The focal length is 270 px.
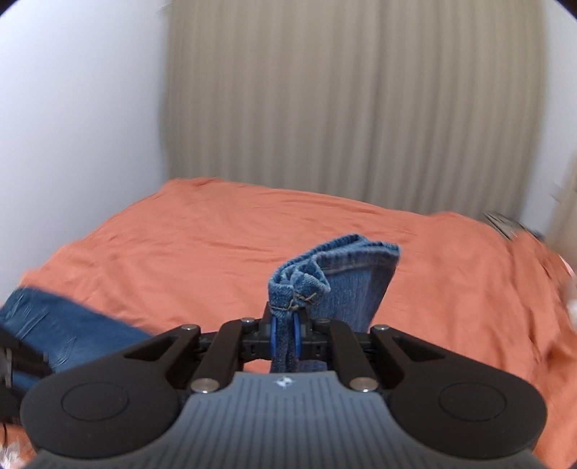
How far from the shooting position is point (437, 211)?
1570 mm

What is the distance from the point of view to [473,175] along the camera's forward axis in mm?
1408

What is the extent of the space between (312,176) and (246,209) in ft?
2.567

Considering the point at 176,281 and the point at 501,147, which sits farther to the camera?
the point at 501,147

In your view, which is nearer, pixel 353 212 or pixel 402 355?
pixel 402 355

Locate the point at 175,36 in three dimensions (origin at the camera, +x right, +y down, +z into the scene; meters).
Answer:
(-0.781, -1.412, 1.292)

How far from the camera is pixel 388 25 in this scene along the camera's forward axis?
1.093 metres

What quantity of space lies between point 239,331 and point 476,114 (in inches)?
72.43

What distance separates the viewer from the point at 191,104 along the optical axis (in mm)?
1489

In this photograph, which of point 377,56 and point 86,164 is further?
point 377,56

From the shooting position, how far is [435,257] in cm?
75.3

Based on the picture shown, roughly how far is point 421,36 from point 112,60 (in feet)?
5.788

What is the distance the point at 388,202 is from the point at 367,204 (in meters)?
0.672

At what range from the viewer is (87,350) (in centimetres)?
36.3

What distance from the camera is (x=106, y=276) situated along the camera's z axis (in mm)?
516

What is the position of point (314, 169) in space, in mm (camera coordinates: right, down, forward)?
(150, -459, 1590)

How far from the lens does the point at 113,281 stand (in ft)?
1.675

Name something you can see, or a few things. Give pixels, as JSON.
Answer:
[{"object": "pants", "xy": [336, 278]}]
